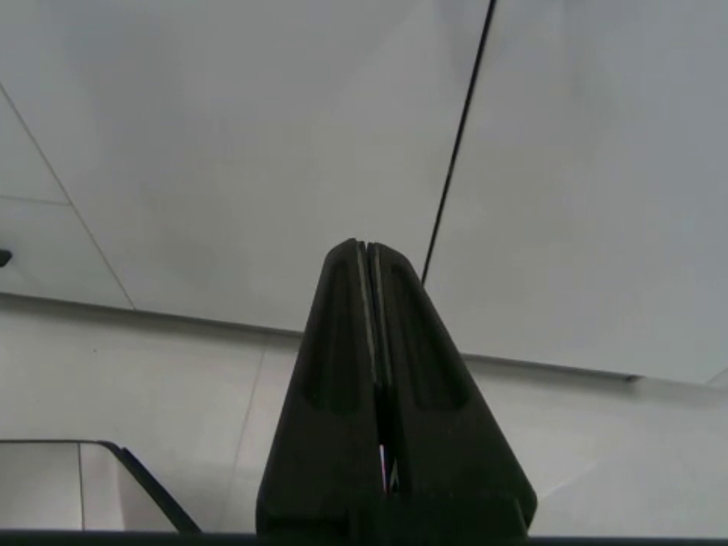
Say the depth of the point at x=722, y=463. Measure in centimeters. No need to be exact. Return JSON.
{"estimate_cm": 75}
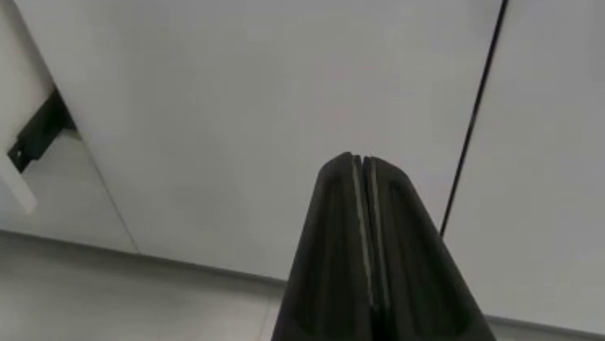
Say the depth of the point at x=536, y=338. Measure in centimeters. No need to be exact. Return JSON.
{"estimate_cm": 75}
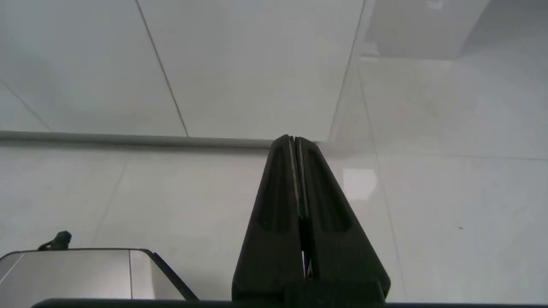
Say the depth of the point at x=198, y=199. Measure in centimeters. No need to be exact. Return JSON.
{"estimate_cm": 79}
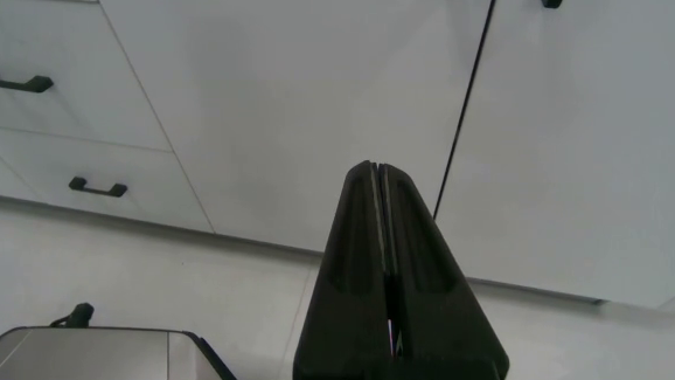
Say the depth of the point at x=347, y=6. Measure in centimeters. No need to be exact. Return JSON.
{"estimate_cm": 36}
